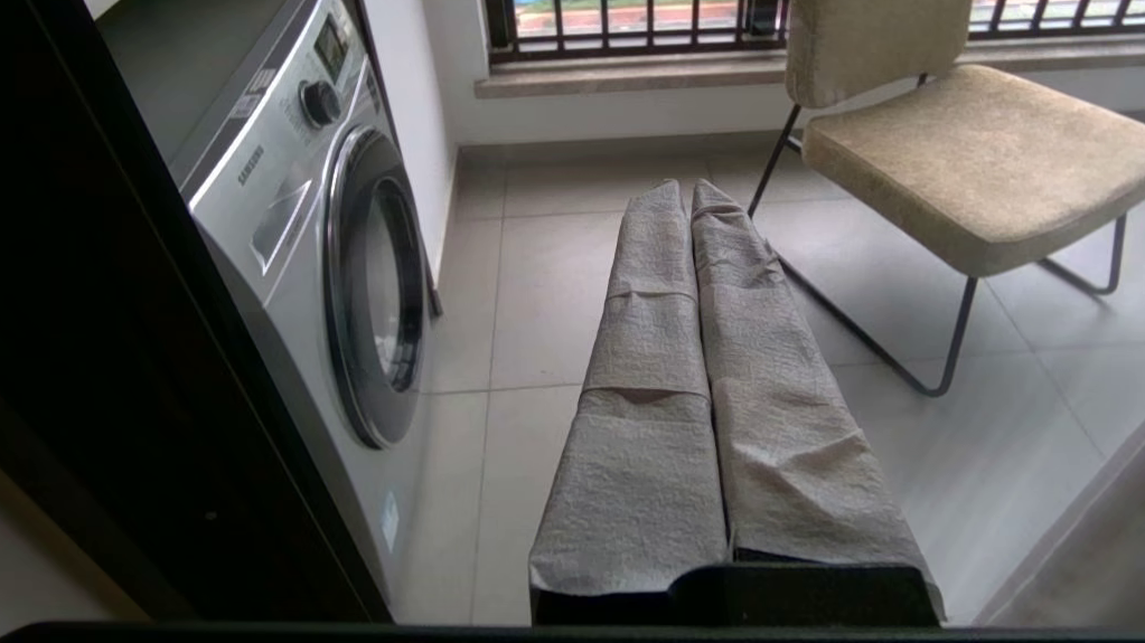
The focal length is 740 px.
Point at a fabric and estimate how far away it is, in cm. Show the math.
Position in the image: (998, 166)
Endpoints: (831, 116), (1112, 220)
Size in pixels = √((1112 - 831)² + (220 - 116)²) = 300 px
True size ≈ 56.7 cm
Depth = focal length × true size / size in pixels = 740 × 56.7 / 300 = 139.9 cm
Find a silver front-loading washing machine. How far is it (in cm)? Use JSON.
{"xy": [243, 63], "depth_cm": 85.9}
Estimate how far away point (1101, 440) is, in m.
1.395
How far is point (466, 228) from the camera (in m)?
1.913
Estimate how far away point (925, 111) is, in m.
1.622
